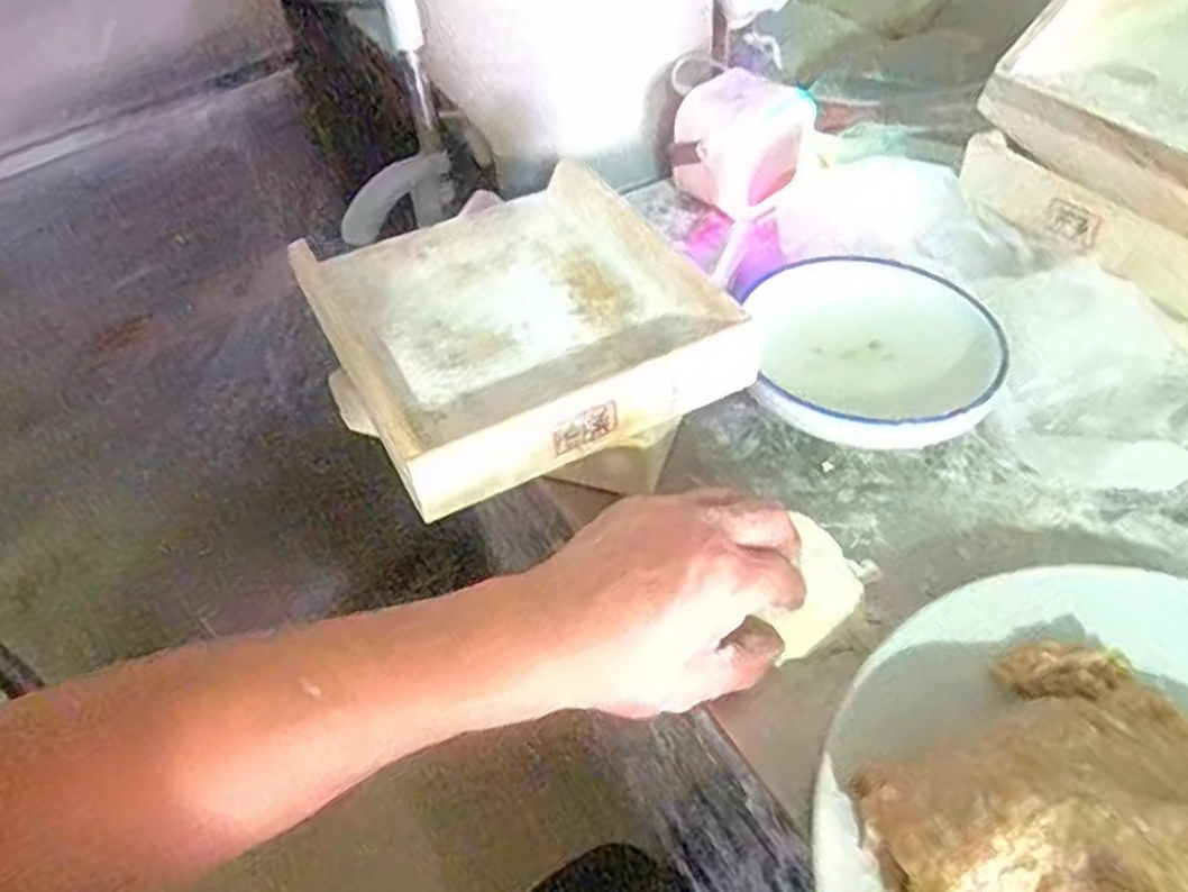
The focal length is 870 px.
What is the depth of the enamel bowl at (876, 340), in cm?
54.4
